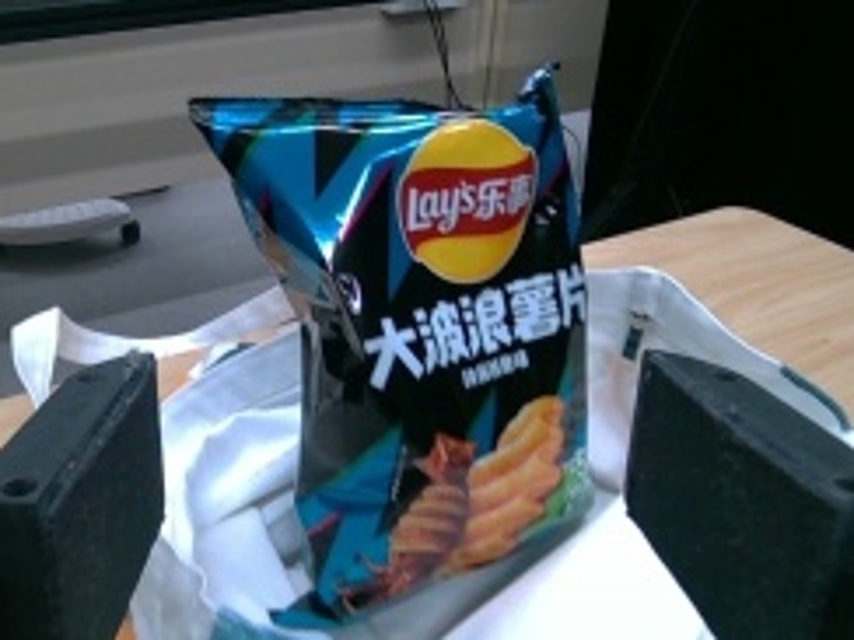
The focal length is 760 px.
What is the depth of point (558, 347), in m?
0.293
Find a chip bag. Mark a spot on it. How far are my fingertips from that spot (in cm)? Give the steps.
Where the fingertips would meet: pixel (384, 411), depth ≈ 11.4 cm
Chip bag: pixel (404, 194), depth ≈ 25.6 cm
Forward = object depth - fingertip depth = 25.6 - 11.4 = 14.2 cm
Right of the fingertips ≈ 1.9 cm
Down from the fingertips ≈ -6.4 cm
Total distance = √(forward² + right² + down²) = √(14.2² + 1.9² + (-6.4)²) = 15.7 cm
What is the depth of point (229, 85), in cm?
136.9
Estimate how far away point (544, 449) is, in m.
0.295
